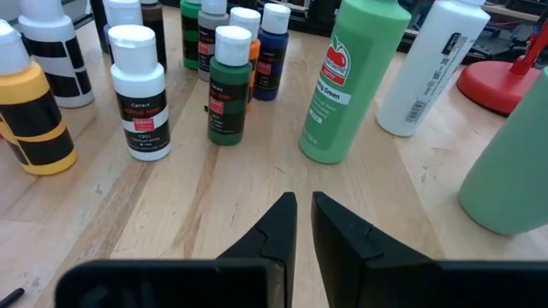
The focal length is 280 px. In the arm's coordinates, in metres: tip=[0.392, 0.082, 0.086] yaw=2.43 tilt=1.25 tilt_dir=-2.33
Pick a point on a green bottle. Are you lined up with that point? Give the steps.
Green bottle: at (373, 20)
Where the gripper would land if lowered vertically: (272, 300)
Gap right in the picture ≈ 0.047 m
Gap up in the picture ≈ 0.121 m
Picture right, in the arm's axes = (cos(yaw), sin(yaw)) = (cos(2.43), sin(2.43)) = (-0.757, 0.653)
Picture up, in the arm's axes = (-sin(yaw), cos(yaw)) = (-0.653, -0.757)
Move = gap right × picture right + gap up × picture up = 0.047 × (-0.757, 0.653) + 0.121 × (-0.653, -0.757) = (-0.115, -0.061) m
Goal = tip + move = (0.392, 0.082) + (-0.115, -0.061) = (0.277, 0.021) m
Distance to move = √((-0.115)² + (-0.061)²) = 0.130 m
Lined up (within 0.02 m)? 0.130 ≥ 0.02, so no
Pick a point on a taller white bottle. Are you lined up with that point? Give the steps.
Taller white bottle: at (457, 18)
Where the gripper would land if lowered vertically: (272, 300)
Gap right in the picture ≈ 0.142 m
Gap up in the picture ≈ 0.186 m
Picture right, in the arm's axes = (cos(yaw), sin(yaw)) = (cos(2.43), sin(2.43)) = (-0.757, 0.653)
Picture up, in the arm's axes = (-sin(yaw), cos(yaw)) = (-0.653, -0.757)
Move = gap right × picture right + gap up × picture up = 0.142 × (-0.757, 0.653) + 0.186 × (-0.653, -0.757) = (-0.229, -0.048) m
Goal = tip + move = (0.392, 0.082) + (-0.229, -0.048) = (0.163, 0.034) m
Distance to move = √((-0.229)² + (-0.048)²) = 0.234 m
Lined up (within 0.02 m)? 0.234 ≥ 0.02, so no
